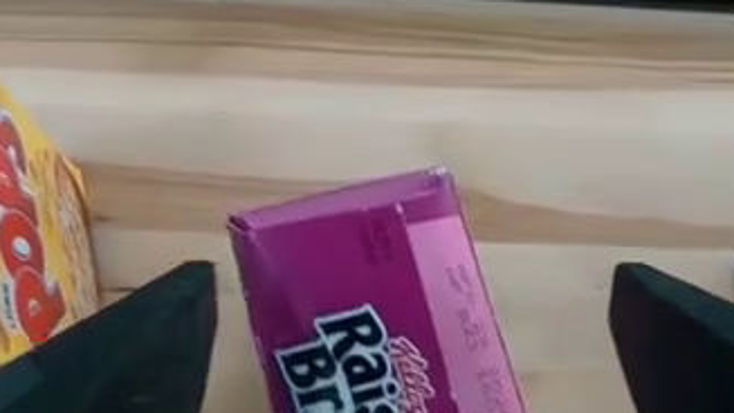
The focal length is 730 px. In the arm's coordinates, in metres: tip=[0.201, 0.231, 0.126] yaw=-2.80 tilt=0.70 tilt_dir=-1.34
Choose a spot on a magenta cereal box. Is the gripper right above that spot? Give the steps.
Magenta cereal box: at (398, 358)
Going straight down, the gripper lands at: (410, 313)
Offset right in the picture ~ -0.003 m
Offset up in the picture ~ -0.008 m
Picture right, in the arm's axes = (cos(yaw), sin(yaw)) = (cos(-2.80), sin(-2.80)) = (-0.942, -0.335)
Picture up, in the arm's axes = (-sin(yaw), cos(yaw)) = (0.335, -0.942)
Move = offset right * picture right + offset up * picture up = -0.003 * (-0.942, -0.335) + (-0.008) * (0.335, -0.942) = (0.000, 0.009) m
New position = tip + move = (0.201, 0.231) + (0.000, 0.009) = (0.201, 0.240) m
Distance to move = sqrt(0.000**2 + 0.009**2) = 0.009 m
Lined up (within 0.02 m)? 0.009 < 0.02, so yes
